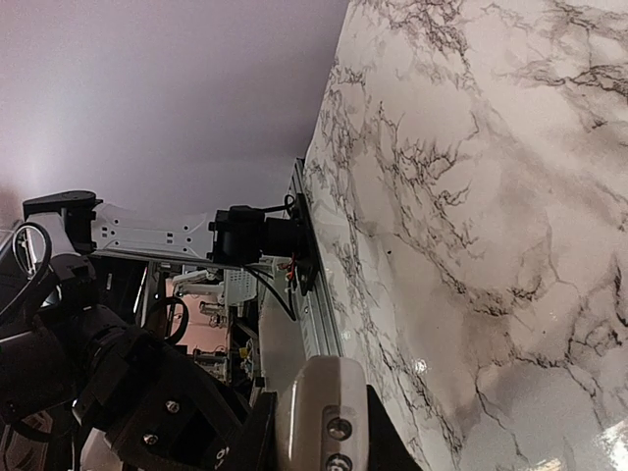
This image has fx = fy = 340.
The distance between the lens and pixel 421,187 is 24 centimetres.
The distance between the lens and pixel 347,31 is 44 centimetres.
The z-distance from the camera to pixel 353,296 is 34 centimetres.
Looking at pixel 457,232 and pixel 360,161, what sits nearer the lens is pixel 457,232.
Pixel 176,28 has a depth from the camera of 50 centimetres.
